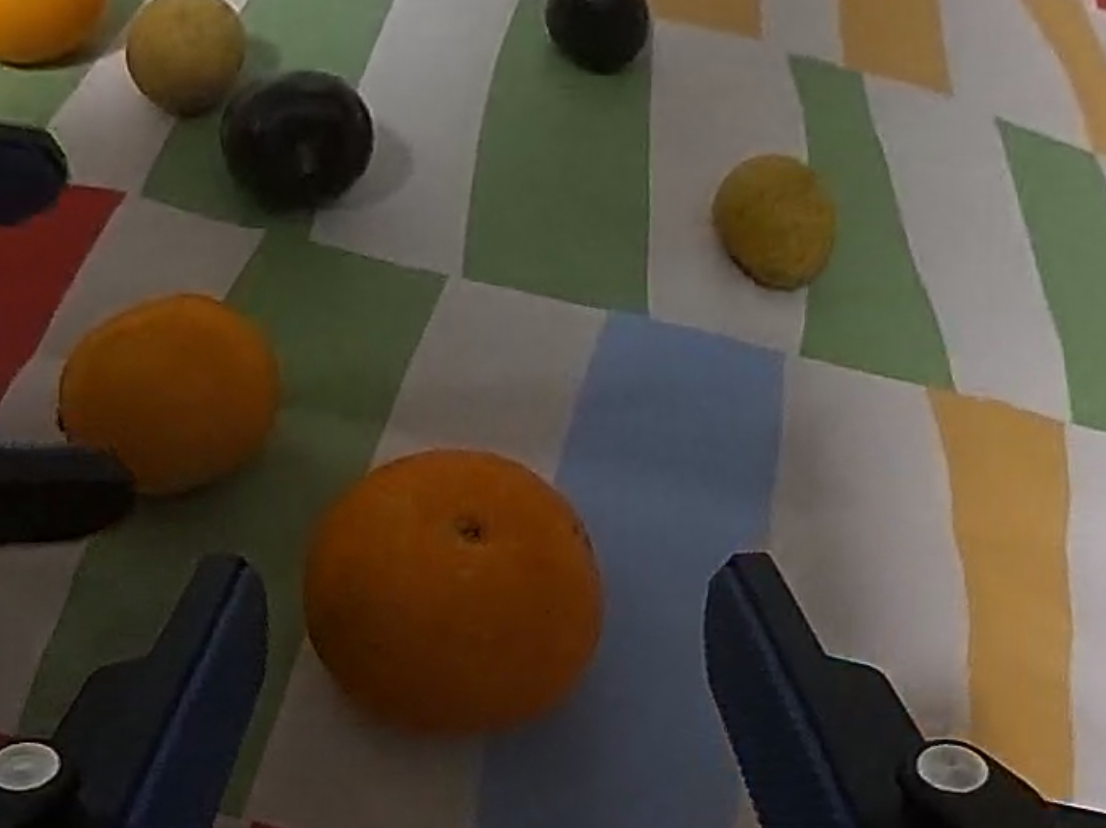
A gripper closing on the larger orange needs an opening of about 1.6 inches.
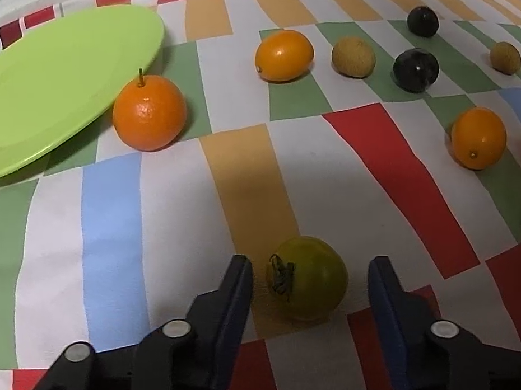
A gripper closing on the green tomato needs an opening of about 1.1 inches.
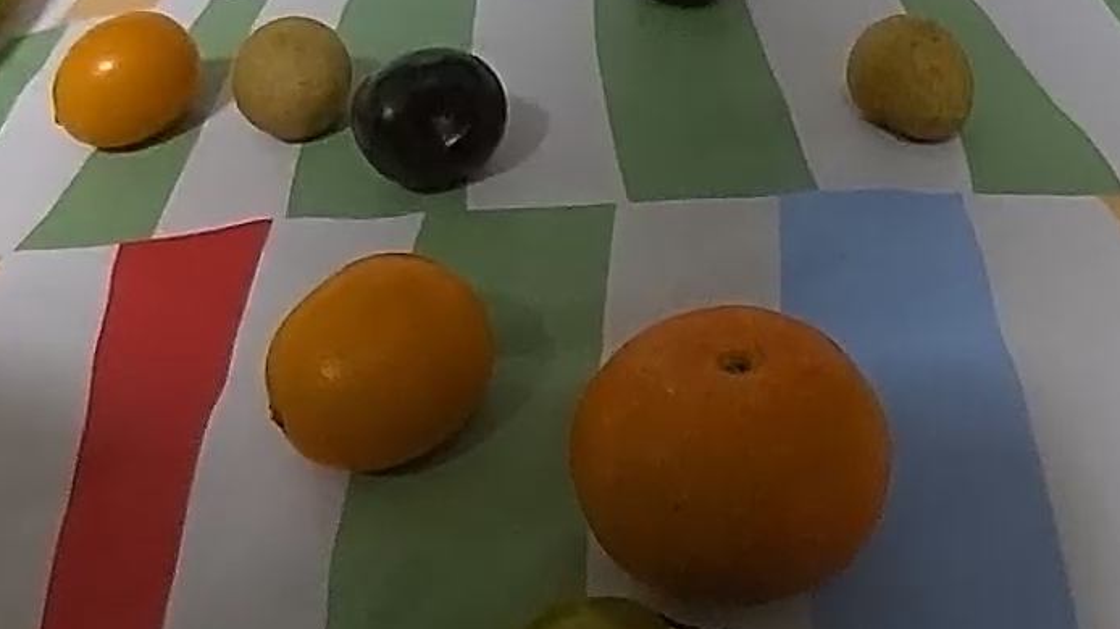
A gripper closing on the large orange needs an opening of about 1.6 inches.
